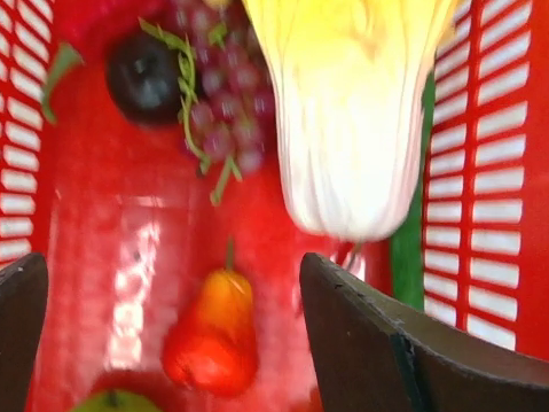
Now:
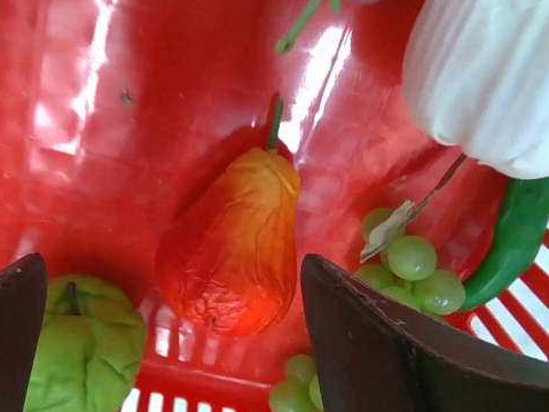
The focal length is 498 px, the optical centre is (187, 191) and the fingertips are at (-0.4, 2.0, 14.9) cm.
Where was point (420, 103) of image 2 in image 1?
[291, 209]
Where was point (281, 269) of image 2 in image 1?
[243, 342]
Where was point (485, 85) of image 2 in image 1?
[311, 189]
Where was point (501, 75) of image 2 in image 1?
[313, 181]
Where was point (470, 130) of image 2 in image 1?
[318, 214]
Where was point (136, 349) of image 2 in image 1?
out of view
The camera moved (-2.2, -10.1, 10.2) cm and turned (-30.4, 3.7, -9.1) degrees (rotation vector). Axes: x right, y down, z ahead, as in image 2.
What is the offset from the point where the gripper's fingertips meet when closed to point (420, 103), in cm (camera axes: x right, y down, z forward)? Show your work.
Match in image 1: (291, 209)
Lens distortion: small
With the camera's turn undone = (291, 209) rotated by (30.4, -3.7, 9.1) degrees = (286, -58)
Shift in y = -58 - 103 = -161 px
Pixels from centre = -58 - 191 = -249 px
Depth = (focal length * move down - pixels from centre * move ahead) / shift = (498 * (-10.1) - (-249) * 10.2) / (-161) = (-5029.8 - (-2539.8)) / (-161) = -2490 / (-161) = 15.5 cm
Right of the camera = (x - centre x) * depth / focal length = (420 - 187) * 15.5 / 498 = 7.3 cm
Down from the camera = (y - centre y) * depth / focal length = (103 - 191) * 15.5 / 498 = -2.7 cm
From the fingertips = (right, down, depth) - fingertips = (7.3, -2.7, 15.5) - (-0.4, 2.0, 14.9) = (7.7, -4.7, 0.6) cm
Between the fingers? no
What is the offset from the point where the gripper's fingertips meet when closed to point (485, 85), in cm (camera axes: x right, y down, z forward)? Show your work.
Match in image 1: (311, 189)
Lens distortion: small
With the camera's turn undone = (311, 189) rotated by (30.4, -3.7, 9.1) degrees = (314, -78)
Shift in x = 314 - 485 = -171 px
Pixels from centre = 314 - 187 = 127 px
Depth = (focal length * move right - pixels from centre * move ahead) / shift = (498 * (-2.2) - 127 * 10.2) / (-171) = (-1095.6 - 1295.4) / (-171) = -2391 / (-171) = 14.0 cm
Right of the camera = (x - centre x) * depth / focal length = (485 - 187) * 14.0 / 498 = 8.4 cm
Down from the camera = (y - centre y) * depth / focal length = (85 - 191) * 14.0 / 498 = -3.0 cm
From the fingertips = (right, down, depth) - fingertips = (8.4, -3.0, 14.0) - (-0.4, 2.0, 14.9) = (8.8, -5.0, -0.9) cm
Between the fingers? no
